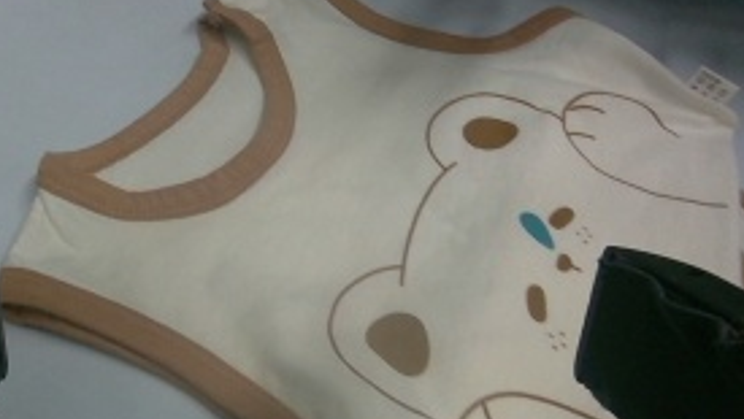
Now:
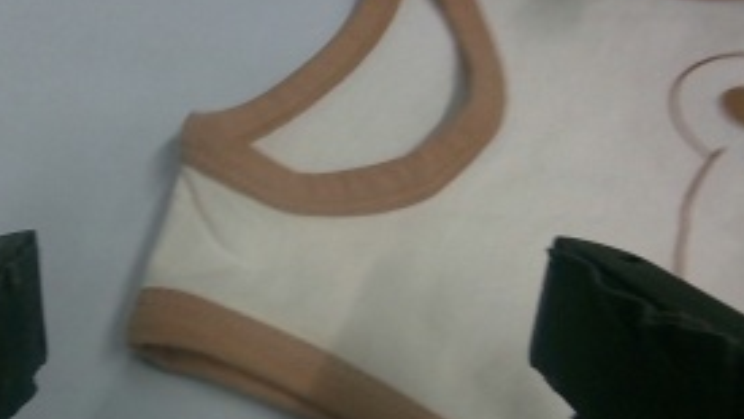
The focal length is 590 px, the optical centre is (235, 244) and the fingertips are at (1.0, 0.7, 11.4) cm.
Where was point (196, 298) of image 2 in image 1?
[41, 275]
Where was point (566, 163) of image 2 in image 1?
[334, 177]
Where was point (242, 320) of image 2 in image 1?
[70, 287]
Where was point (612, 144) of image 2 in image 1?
[373, 162]
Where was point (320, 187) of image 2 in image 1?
[141, 201]
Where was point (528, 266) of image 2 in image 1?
[291, 249]
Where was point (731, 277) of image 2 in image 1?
[442, 253]
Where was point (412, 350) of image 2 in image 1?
[195, 307]
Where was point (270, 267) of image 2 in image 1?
[98, 254]
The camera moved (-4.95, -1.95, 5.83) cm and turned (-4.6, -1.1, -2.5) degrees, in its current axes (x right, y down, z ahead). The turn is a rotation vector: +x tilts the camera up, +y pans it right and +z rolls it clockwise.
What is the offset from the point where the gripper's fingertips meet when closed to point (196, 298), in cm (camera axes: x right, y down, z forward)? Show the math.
Same point in image 1: (41, 275)
Lens distortion: small
Without the rotation = (41, 275) rotated by (4.6, 1.1, 2.5) degrees = (53, 219)
Parallax in x = 53 − 196 = -143 px
Pixels from centre = 53 − 235 = -182 px
Depth = (focal length × move right − pixels from centre × move ahead) ÷ parallax = (590 × (-4.95) − (-182) × 5.83) ÷ (-143) = (-2920.5 − (-1061.06)) ÷ (-143) = -1859.44 ÷ (-143) = 13.0 cm
Right of the camera = (x − centre x) × depth ÷ focal length = (196 − 235) × 13.0 ÷ 590 = -0.9 cm
Down from the camera = (y − centre y) × depth ÷ focal length = (298 − 244) × 13.0 ÷ 590 = 1.2 cm
Offset = (right, down, depth) − fingertips = (-0.9, 1.2, 13.0) − (1.0, 0.7, 11.4) = (-1.9, 0.5, 1.6) cm
Between the fingers? maybe
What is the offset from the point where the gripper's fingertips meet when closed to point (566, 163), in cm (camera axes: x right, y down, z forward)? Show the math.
Same point in image 1: (334, 177)
Lens distortion: small
Without the rotation = (334, 177) rotated by (4.6, 1.1, 2.5) degrees = (351, 133)
Parallax in x = 351 − 566 = -215 px
Pixels from centre = 351 − 235 = 116 px
Depth = (focal length × move right − pixels from centre × move ahead) ÷ parallax = (590 × (-4.95) − 116 × 5.83) ÷ (-215) = (-2920.5 − 676.28) ÷ (-215) = -3596.78 ÷ (-215) = 16.7 cm
Right of the camera = (x − centre x) × depth ÷ focal length = (566 − 235) × 16.7 ÷ 590 = 9.4 cm
Down from the camera = (y − centre y) × depth ÷ focal length = (163 − 244) × 16.7 ÷ 590 = -2.3 cm
Offset = (right, down, depth) − fingertips = (9.4, -2.3, 16.7) − (1.0, 0.7, 11.4) = (8.4, -3.0, 5.3) cm
Between the fingers? no
